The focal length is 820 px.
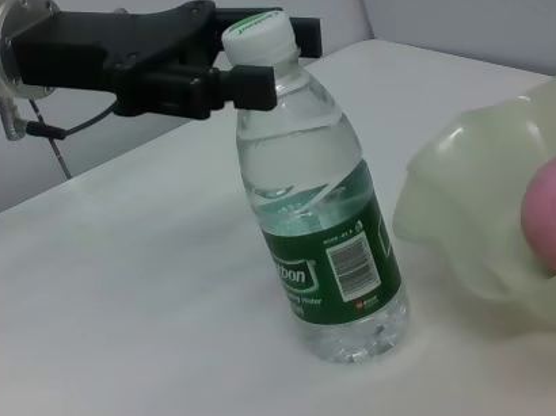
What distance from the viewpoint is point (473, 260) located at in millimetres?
416

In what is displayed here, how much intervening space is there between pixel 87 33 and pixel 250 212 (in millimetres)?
258

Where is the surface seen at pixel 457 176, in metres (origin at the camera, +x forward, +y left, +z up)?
(0.479, -0.103, 0.018)

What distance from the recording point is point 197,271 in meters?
0.557

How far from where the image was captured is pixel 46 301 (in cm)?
58.7

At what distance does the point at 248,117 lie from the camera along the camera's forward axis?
1.235 ft

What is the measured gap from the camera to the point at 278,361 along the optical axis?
0.446m

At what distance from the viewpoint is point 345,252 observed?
389 millimetres

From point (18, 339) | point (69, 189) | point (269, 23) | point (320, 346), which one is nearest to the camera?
point (269, 23)

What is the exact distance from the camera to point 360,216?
386 mm

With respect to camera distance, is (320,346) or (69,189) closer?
(320,346)

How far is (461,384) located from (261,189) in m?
0.129

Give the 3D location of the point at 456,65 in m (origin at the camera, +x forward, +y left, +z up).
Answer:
(0.732, -0.157, 0.126)

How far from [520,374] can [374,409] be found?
67mm

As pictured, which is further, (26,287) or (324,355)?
(26,287)

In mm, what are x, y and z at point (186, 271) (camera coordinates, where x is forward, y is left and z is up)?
(561, 63, -44)

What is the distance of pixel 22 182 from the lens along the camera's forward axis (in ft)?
2.637

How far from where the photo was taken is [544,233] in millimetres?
408

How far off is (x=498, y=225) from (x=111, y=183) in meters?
0.391

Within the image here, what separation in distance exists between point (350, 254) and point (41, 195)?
0.468 metres

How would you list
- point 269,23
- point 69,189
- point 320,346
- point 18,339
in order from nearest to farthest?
1. point 269,23
2. point 320,346
3. point 18,339
4. point 69,189

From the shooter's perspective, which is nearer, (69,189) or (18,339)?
(18,339)

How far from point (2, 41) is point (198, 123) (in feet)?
1.436
